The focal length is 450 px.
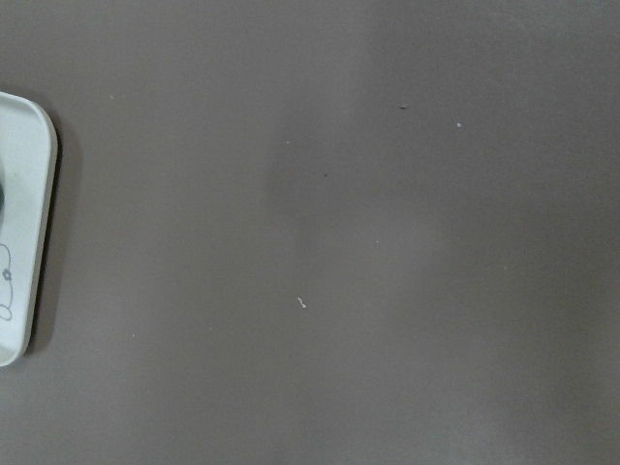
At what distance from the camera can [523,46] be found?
0.231 meters

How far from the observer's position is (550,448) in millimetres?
245

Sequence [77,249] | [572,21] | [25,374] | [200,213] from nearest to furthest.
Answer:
[572,21], [200,213], [77,249], [25,374]

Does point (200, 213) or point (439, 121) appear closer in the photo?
point (439, 121)

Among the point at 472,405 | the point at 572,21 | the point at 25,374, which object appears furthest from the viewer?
the point at 25,374

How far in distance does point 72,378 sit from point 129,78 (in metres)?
0.239

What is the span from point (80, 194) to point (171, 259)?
0.092 meters

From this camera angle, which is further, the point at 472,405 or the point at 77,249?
the point at 77,249

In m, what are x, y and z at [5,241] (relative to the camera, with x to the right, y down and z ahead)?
(-0.251, 0.009, 0.367)

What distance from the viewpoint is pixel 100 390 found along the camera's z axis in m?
0.350

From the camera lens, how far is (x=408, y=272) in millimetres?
262

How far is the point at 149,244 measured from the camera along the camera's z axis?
32.2 cm

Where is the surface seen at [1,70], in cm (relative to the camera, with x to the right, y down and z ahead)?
(-24.7, -12.8, 35.4)

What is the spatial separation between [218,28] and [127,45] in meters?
0.073

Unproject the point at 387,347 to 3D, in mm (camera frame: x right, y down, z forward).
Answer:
(46, 70, 271)

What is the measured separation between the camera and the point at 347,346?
279mm

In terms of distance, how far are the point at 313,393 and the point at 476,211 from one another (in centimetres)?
15.3

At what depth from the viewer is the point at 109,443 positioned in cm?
35.3

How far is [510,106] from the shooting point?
0.775ft

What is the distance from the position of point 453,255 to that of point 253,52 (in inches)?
6.85

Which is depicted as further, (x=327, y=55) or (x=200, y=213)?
(x=200, y=213)

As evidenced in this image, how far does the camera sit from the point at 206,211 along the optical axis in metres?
0.304

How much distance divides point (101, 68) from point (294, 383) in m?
0.259
